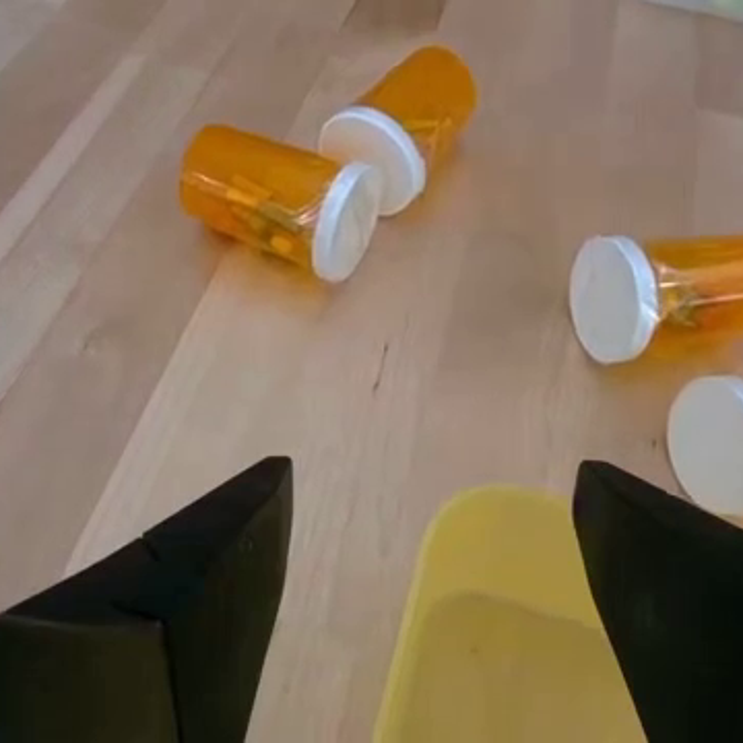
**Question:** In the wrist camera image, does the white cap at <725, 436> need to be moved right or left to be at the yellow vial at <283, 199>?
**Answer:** Left

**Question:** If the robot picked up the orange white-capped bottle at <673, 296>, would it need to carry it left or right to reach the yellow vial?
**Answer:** Left

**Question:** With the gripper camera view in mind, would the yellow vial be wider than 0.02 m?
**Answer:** Yes

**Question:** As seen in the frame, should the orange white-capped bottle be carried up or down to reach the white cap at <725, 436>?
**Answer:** Down

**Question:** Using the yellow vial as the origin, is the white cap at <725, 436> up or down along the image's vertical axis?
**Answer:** Down

